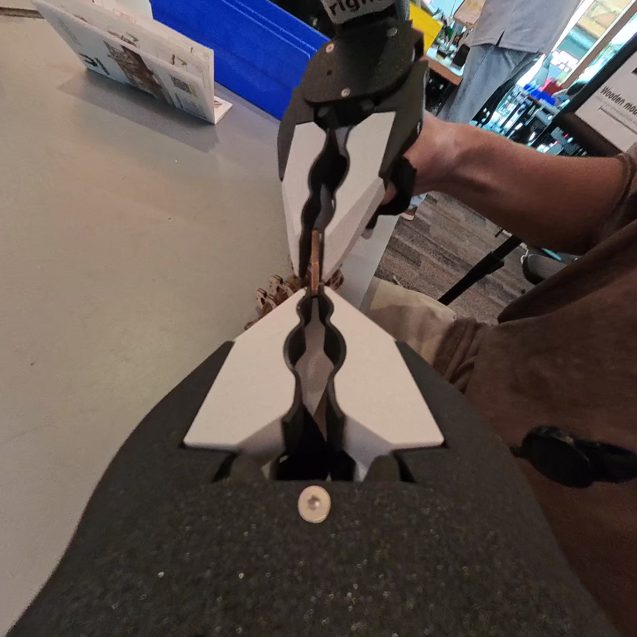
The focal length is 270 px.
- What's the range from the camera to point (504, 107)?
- 386cm.
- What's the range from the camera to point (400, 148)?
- 15cm.
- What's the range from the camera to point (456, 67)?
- 158cm.
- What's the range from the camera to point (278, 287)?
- 23cm.
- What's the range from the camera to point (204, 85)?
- 31cm.
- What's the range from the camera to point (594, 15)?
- 379cm.
